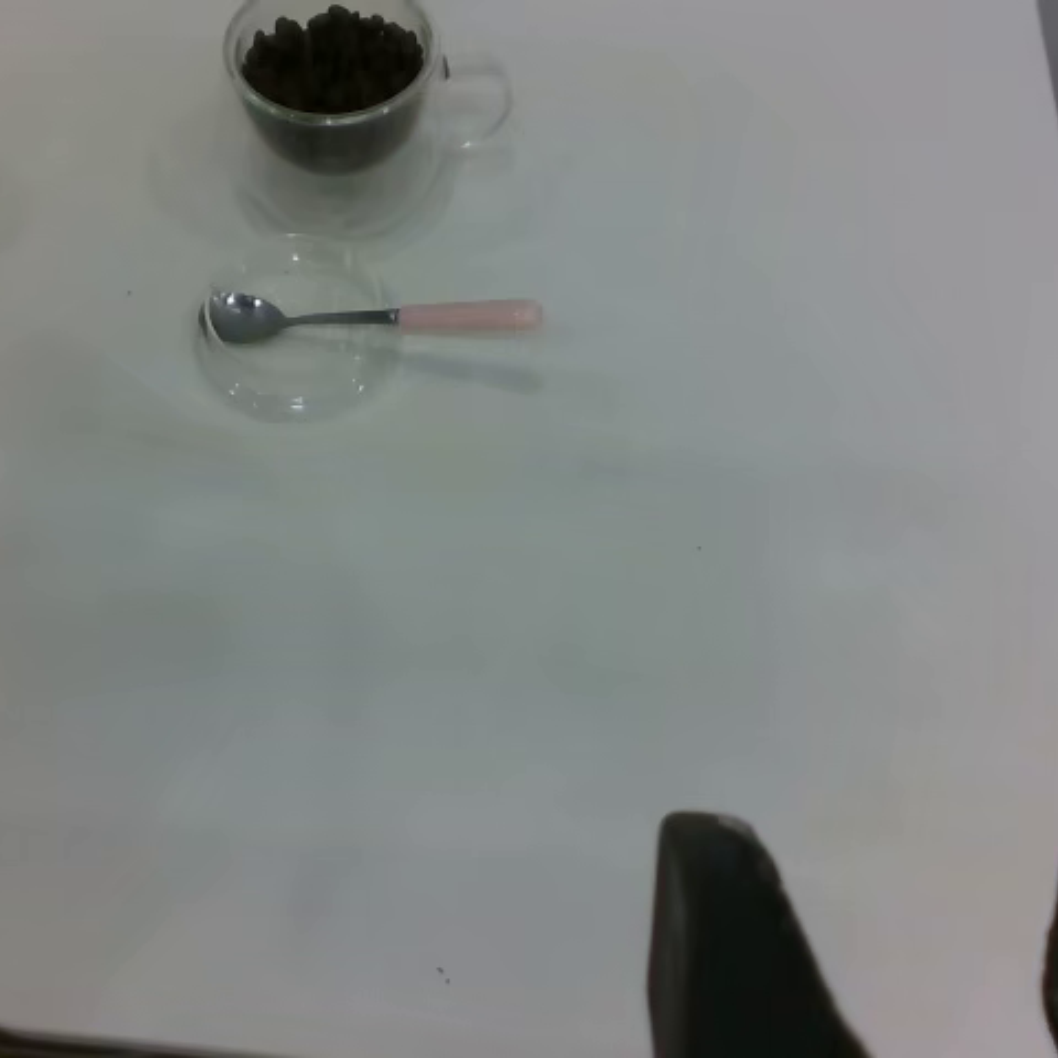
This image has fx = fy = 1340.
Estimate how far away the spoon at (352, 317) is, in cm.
57.1
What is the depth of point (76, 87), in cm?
64.9
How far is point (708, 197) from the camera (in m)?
0.604
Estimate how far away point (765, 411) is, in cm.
54.9
